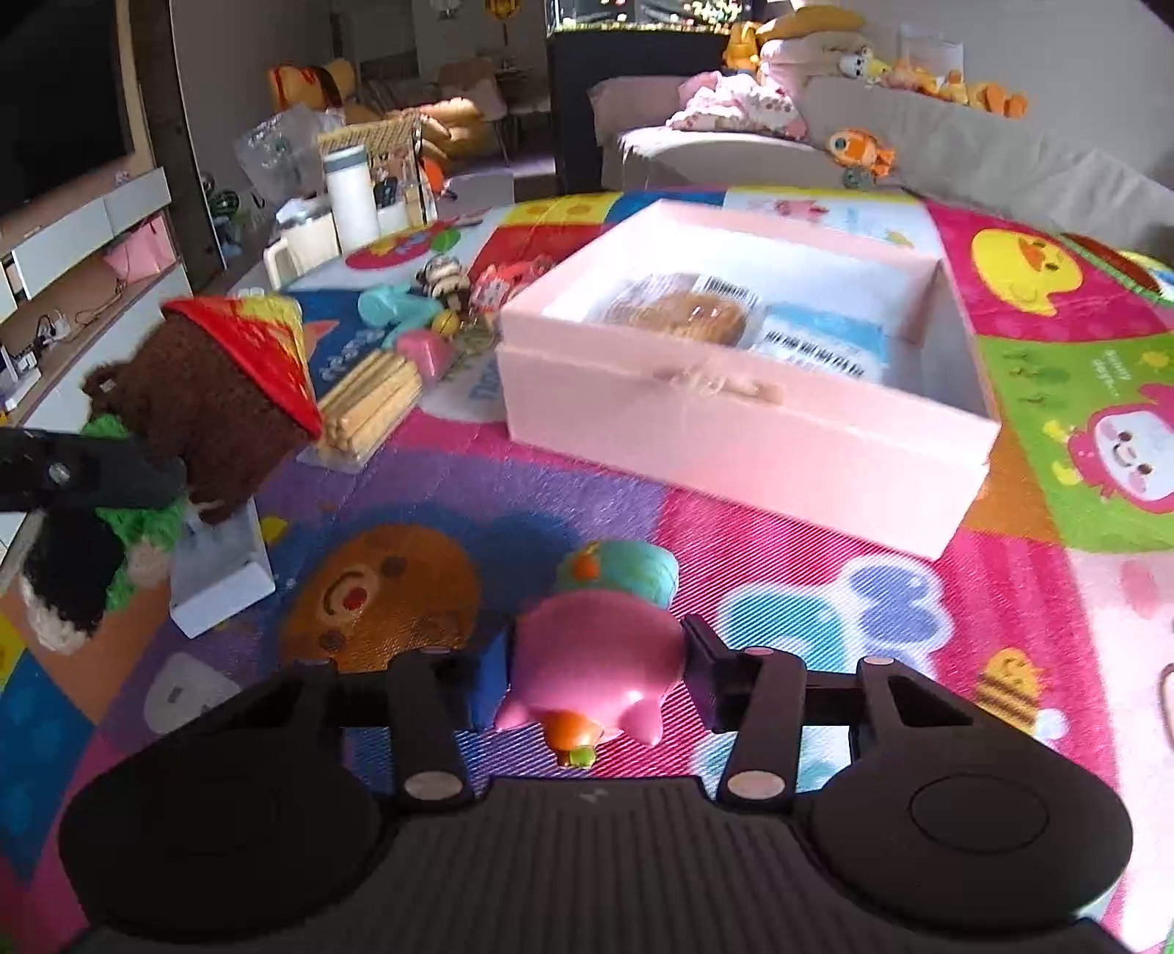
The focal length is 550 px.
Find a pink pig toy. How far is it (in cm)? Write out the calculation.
Location: (596, 657)
Endpoints: (513, 660), (665, 695)
Span in the image = sqrt((665 - 513)^2 + (695 - 660)^2) = 156 px
Physical span: about 3.4 cm
Depth = focal length * physical span / span in the image = 550 * 3.4 / 156 = 12.0 cm
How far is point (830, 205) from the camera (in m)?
0.408
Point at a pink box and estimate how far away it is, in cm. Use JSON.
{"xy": [886, 461], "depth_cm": 17.1}
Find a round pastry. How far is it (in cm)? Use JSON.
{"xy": [698, 316], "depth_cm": 25.9}
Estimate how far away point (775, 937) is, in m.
0.034
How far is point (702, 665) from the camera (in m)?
0.102
